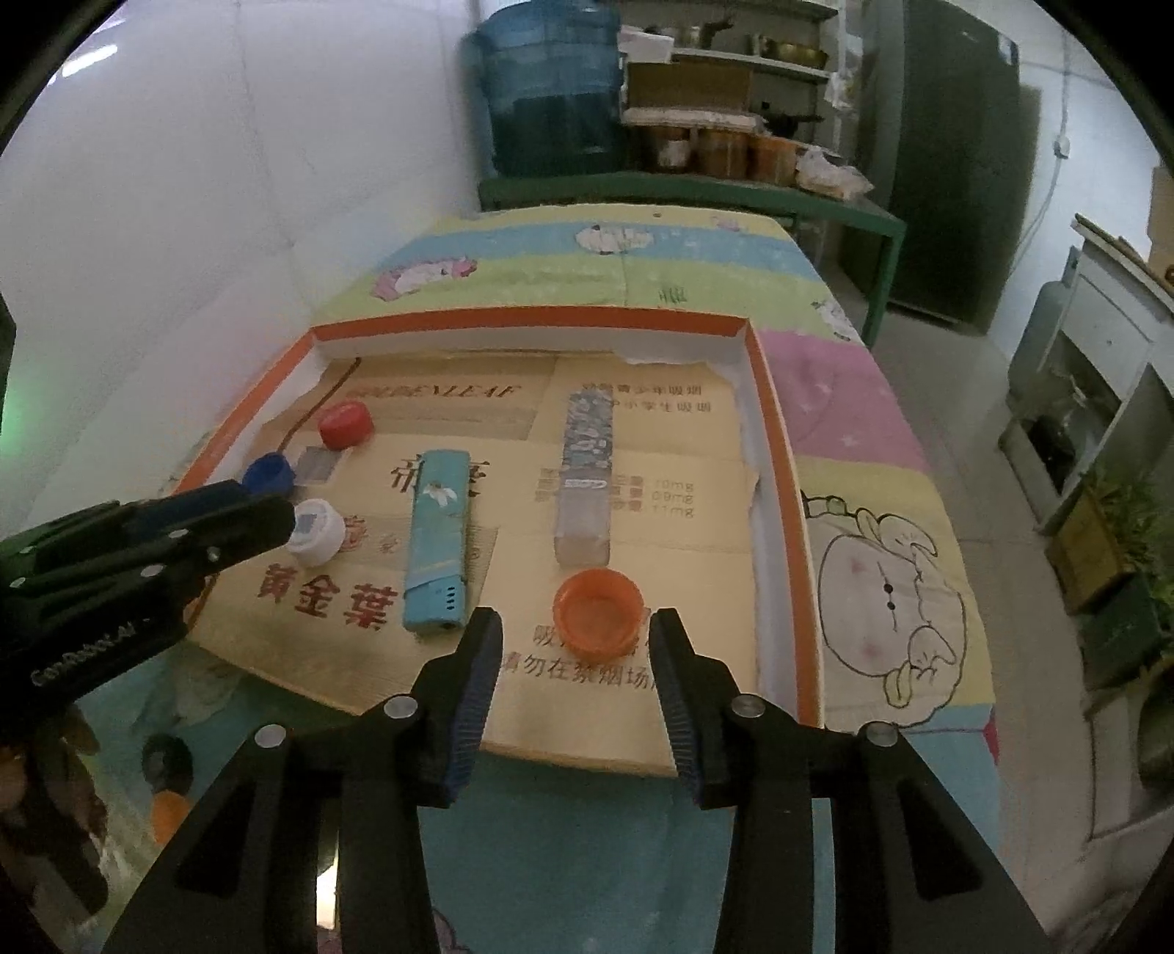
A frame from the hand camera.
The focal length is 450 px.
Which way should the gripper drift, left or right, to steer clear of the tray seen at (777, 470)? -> left
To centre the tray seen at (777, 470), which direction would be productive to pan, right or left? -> right
